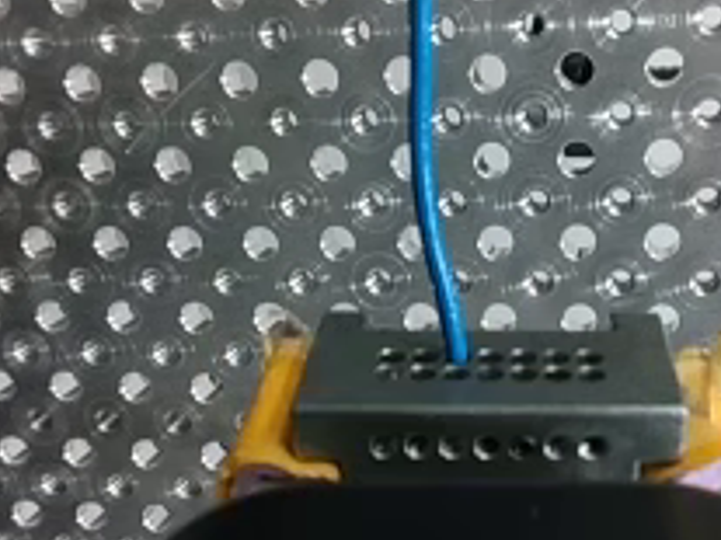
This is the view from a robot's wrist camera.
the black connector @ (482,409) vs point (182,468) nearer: the black connector @ (482,409)
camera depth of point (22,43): 27.0 cm
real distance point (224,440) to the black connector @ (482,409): 18.3 cm
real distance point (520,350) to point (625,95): 12.7 cm
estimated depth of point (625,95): 23.5 cm
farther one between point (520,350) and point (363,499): point (520,350)
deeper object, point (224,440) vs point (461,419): point (224,440)
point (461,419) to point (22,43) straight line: 19.3 cm
